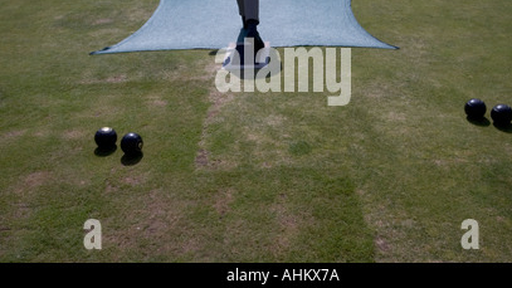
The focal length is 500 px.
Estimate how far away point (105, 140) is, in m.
4.812
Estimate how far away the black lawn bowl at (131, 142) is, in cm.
469.5
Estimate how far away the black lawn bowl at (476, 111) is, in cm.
523.0
